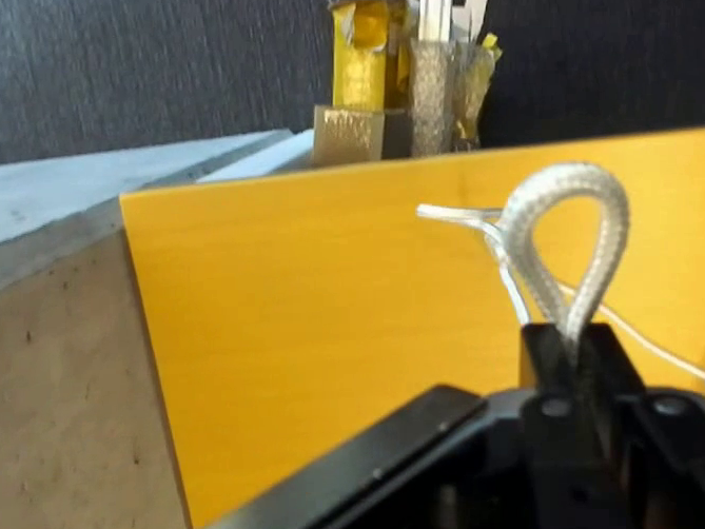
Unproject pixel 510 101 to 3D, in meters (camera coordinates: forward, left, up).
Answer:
(1.340, -0.276, 0.284)

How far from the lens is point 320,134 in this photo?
3.247 feet

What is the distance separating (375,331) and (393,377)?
0.146 feet

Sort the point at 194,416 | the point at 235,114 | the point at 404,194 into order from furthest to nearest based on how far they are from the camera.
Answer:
the point at 235,114 → the point at 194,416 → the point at 404,194

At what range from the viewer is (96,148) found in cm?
148.0

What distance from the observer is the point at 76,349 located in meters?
0.590

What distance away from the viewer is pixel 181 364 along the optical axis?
2.315 ft

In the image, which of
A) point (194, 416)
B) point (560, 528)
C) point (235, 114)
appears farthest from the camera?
point (235, 114)

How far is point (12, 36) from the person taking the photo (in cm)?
145.1

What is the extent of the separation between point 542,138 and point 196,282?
84.3cm

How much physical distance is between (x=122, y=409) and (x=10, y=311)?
0.530ft

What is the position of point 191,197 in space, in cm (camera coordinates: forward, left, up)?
(66.8, 13.2, 5.5)

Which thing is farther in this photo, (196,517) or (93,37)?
(93,37)

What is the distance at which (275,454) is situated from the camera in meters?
0.709

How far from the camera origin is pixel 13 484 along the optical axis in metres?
0.502

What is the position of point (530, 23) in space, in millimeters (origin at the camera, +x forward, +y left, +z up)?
(1307, -303, 409)

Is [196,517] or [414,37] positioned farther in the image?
[414,37]

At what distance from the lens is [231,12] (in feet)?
4.529

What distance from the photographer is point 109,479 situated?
61.7 centimetres

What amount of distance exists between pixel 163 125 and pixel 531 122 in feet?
2.154

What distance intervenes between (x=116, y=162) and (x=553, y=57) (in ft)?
2.386

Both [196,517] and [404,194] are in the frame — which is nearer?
[404,194]

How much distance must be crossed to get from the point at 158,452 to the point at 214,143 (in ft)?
2.476
